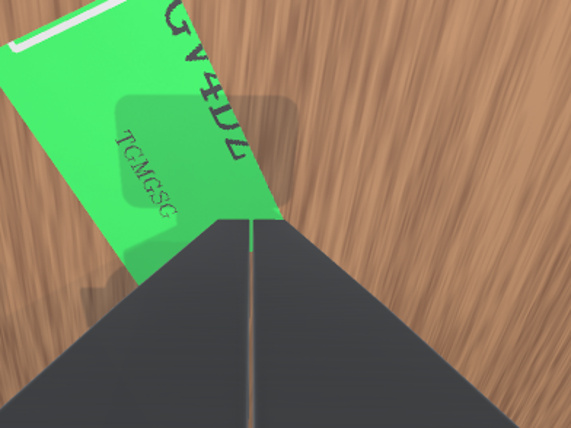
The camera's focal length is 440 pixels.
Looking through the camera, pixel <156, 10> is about 0.103 meters away.
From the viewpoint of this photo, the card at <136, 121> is 0.118 meters away.
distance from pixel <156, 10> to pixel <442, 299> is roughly 0.133 meters
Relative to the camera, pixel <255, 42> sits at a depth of 0.111 meters.
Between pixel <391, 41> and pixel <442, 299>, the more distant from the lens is pixel <442, 299>.
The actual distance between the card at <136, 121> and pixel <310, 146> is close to 0.050 meters.
